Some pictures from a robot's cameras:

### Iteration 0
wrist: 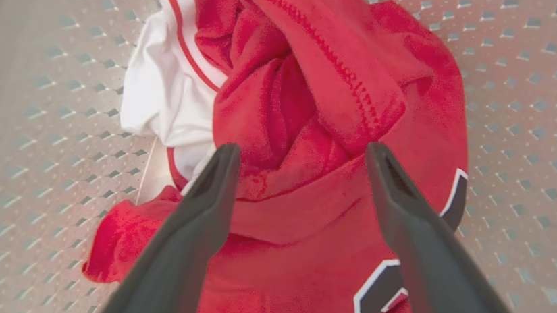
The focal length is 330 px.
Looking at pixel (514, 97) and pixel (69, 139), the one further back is pixel (69, 139).

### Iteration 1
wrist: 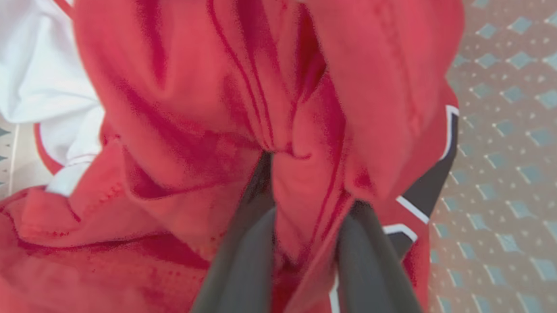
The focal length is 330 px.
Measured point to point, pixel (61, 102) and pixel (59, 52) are 2.1 cm apart.
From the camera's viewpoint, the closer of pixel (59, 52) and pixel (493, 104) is pixel (493, 104).

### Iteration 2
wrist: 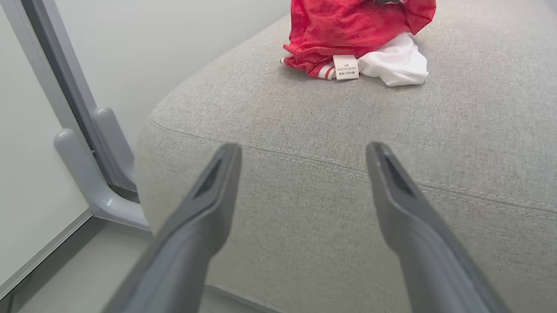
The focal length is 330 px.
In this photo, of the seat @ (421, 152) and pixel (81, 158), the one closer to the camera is the seat @ (421, 152).
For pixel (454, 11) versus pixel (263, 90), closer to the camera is pixel (263, 90).
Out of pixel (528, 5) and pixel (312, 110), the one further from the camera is pixel (528, 5).

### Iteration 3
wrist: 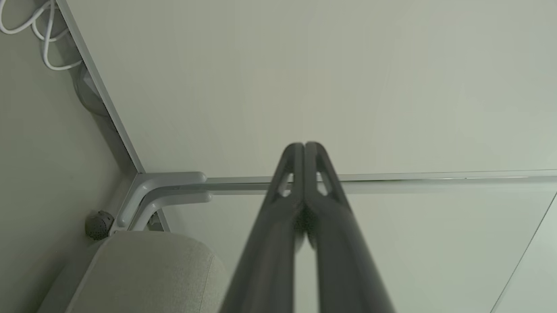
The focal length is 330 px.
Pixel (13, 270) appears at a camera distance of 63.9 cm.
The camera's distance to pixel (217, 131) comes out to 83.3 cm.
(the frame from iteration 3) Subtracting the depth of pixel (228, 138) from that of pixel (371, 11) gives -24.0 cm.
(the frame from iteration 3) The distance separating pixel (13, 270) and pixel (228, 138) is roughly 47.7 cm.
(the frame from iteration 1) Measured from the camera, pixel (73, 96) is 14.9 cm away.
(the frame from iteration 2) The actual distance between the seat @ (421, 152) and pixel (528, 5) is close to 48.4 cm.
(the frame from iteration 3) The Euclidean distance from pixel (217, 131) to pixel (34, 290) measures 47.1 cm.
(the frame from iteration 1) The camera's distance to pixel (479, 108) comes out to 10.7 cm.
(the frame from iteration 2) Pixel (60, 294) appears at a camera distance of 62.7 cm.
